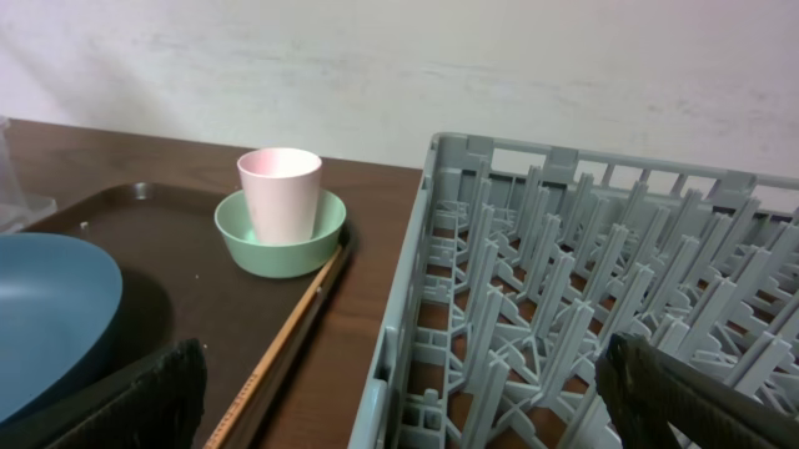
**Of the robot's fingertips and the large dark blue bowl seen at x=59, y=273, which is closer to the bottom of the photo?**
The robot's fingertips.

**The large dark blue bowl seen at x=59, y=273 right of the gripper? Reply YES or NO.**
NO

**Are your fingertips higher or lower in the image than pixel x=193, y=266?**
Lower.

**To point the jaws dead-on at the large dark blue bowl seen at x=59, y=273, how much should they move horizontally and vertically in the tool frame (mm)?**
Left by 267 mm and down by 97 mm.

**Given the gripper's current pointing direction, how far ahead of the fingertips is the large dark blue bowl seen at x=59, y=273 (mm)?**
Approximately 197 mm.

